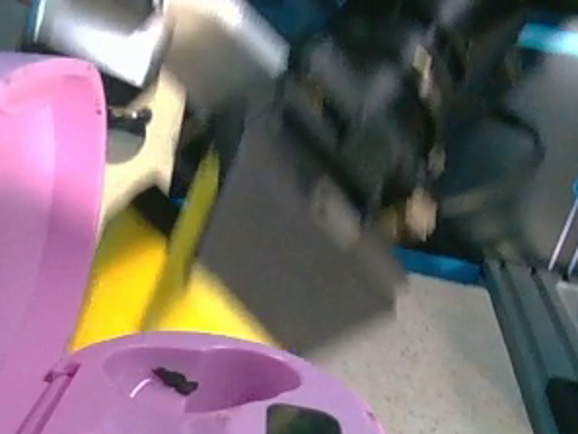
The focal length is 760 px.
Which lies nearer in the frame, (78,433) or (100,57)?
(78,433)

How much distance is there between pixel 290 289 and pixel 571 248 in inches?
24.61

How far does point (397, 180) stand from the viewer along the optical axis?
21.1 cm

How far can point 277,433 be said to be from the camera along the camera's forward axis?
0.240 feet

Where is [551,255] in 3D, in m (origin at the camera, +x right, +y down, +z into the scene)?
(0.245, 0.038, 0.752)

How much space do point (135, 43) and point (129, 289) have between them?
3.17 inches

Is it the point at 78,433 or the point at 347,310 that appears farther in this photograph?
the point at 347,310

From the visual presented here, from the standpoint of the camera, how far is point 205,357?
0.086m

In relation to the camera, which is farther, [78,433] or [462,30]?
[462,30]

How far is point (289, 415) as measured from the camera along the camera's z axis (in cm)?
7.7

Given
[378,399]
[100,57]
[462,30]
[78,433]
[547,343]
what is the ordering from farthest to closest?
[547,343] > [378,399] > [462,30] > [100,57] > [78,433]

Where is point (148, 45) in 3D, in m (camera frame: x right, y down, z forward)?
(-0.040, -0.048, 0.215)

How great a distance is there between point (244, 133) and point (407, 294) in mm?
486

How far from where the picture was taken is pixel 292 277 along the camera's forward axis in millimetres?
181

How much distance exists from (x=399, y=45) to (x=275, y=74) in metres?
0.043

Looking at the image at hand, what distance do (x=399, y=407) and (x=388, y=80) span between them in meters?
0.308

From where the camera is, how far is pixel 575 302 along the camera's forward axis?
702 millimetres

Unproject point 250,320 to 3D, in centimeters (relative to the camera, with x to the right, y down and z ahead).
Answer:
(-0.9, 2.4, 17.4)

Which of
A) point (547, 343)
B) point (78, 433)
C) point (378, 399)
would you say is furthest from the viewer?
point (547, 343)

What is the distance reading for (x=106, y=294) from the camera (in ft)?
0.802

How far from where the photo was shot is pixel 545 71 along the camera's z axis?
692 millimetres

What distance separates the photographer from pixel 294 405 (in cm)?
7.9

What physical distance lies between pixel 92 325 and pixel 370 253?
0.100m
